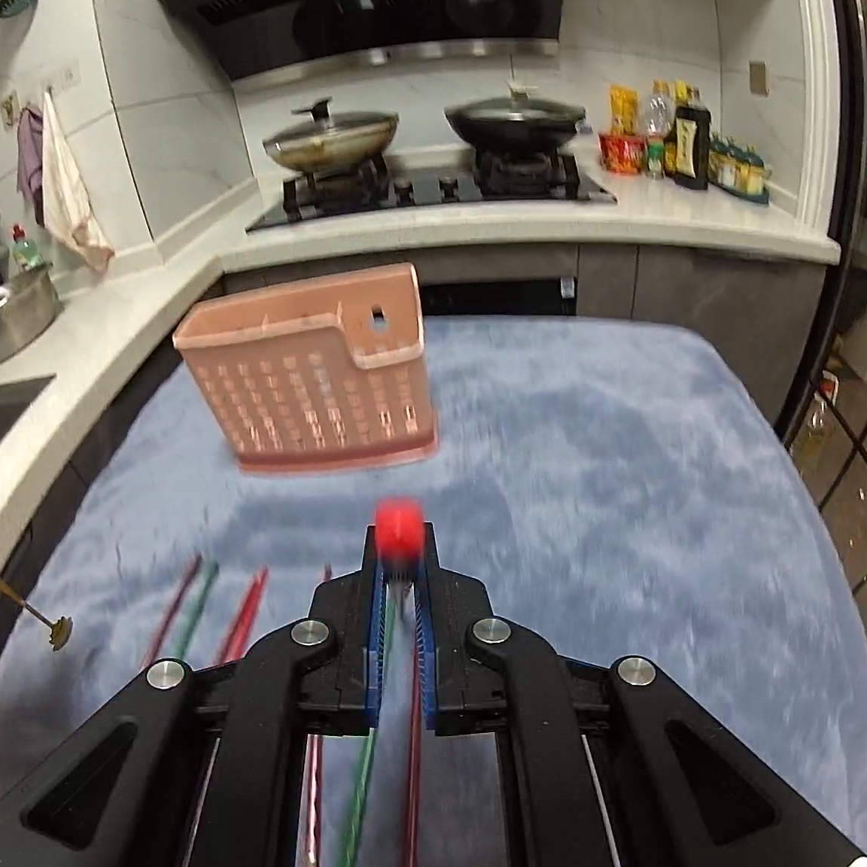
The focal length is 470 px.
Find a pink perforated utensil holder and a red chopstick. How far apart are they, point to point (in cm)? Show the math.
Pink perforated utensil holder: at (312, 373), depth ~ 33.6 cm
Red chopstick: at (241, 631), depth ~ 28.6 cm
Difference in the image plane ~ 18.6 cm
Depth difference = 33.6 - 28.6 = 5.0 cm
Straight-line distance = sqrt(difference in the image plane**2 + depth difference**2) = sqrt(18.6**2 + 5.0**2) = 19.3 cm
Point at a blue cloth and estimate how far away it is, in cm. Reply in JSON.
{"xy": [609, 479], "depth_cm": 33.5}
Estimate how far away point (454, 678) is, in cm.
6.4
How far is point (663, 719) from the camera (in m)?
0.046
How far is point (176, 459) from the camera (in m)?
0.442
